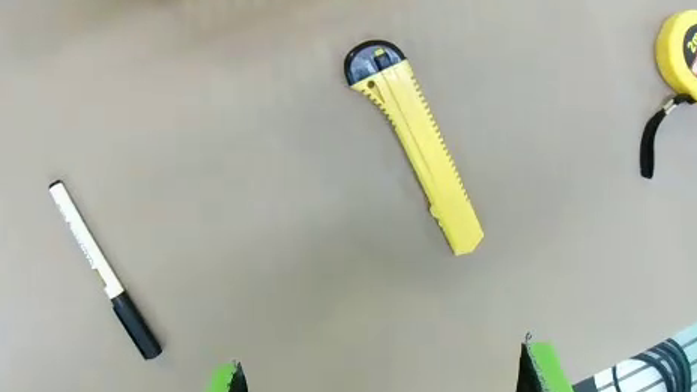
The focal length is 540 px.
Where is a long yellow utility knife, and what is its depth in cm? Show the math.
Location: (379, 72)
Opposite edges: (360, 44), (481, 237)
Size in the image = √((481 - 360)² + (237 - 44)²) = 228 px
Physical size ≈ 14.1 cm
Distance = focal length × physical size / size in the image = 540 × 14.1 / 228 = 33.4 cm
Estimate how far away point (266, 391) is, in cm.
36.5
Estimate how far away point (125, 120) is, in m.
0.331
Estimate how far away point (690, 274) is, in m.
0.350
